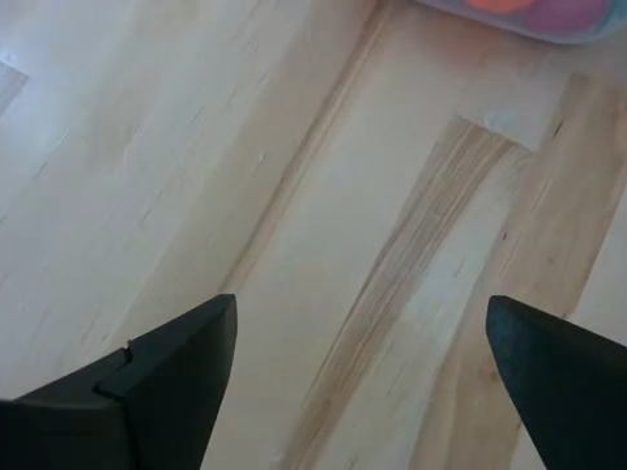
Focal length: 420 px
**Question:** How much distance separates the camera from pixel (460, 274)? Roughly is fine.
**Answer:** Approximately 19 centimetres

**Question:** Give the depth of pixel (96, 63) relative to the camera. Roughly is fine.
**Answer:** Approximately 22 centimetres

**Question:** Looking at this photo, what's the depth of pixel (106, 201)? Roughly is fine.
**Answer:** Approximately 20 centimetres

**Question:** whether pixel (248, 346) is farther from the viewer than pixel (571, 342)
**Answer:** Yep

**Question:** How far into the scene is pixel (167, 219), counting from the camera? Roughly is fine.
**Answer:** Approximately 20 centimetres

